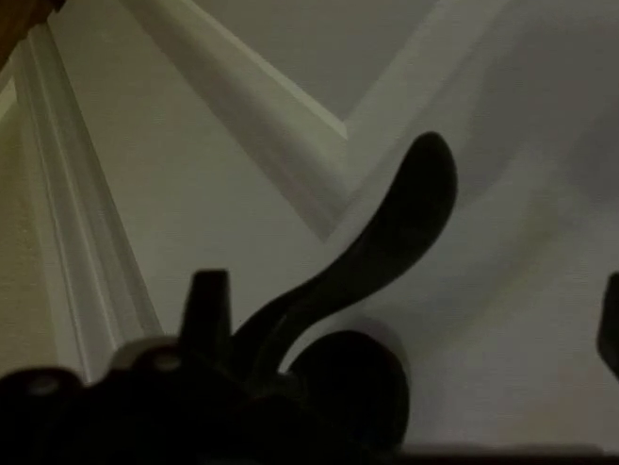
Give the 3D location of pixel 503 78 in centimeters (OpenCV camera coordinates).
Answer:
(8.0, -6.3, 28.8)

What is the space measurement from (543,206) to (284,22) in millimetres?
262

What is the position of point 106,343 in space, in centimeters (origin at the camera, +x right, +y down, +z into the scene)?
(-11.8, 6.5, 39.8)

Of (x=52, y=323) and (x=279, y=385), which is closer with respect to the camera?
(x=279, y=385)

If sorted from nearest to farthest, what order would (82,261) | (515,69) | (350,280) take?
(350,280) < (515,69) < (82,261)

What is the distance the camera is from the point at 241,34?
0.492 metres

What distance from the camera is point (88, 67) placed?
734 mm

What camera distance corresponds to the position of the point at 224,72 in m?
0.490

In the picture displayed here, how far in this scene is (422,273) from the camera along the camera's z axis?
0.884ft

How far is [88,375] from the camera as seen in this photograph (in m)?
0.389

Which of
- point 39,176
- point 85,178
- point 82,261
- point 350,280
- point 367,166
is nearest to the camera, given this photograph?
point 350,280

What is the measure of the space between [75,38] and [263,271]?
61.0 centimetres

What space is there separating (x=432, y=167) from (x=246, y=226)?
0.600 feet

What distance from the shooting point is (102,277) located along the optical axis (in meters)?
0.448

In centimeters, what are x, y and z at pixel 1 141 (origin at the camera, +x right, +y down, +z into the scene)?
(-38.4, -11.3, 85.1)

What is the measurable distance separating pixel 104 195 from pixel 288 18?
0.199 metres

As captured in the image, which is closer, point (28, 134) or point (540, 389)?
point (540, 389)

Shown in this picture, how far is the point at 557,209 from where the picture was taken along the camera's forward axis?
9.47 inches

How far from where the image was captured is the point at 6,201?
0.723 m

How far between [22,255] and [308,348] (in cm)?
41.8

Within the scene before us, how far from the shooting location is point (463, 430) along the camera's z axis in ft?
0.744

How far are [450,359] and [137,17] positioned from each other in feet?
1.881

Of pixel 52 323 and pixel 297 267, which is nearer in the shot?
pixel 297 267
